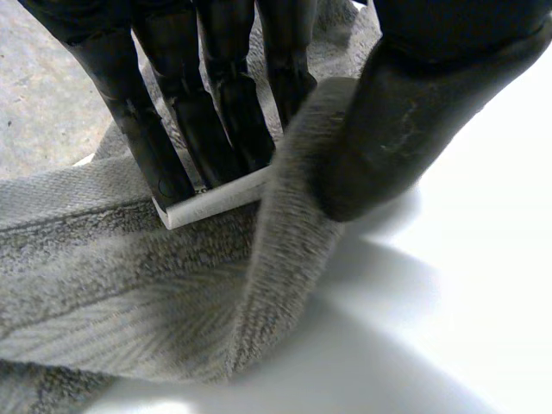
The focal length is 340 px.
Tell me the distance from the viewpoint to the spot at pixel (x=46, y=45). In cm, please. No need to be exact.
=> 53 centimetres
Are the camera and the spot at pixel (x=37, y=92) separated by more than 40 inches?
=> No
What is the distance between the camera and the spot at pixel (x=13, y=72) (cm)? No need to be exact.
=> 51 centimetres
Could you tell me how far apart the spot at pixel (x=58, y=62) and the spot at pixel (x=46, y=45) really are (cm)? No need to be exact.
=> 3 centimetres
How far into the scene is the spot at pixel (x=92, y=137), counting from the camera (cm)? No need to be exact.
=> 60 centimetres
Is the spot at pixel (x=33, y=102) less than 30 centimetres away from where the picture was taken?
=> No
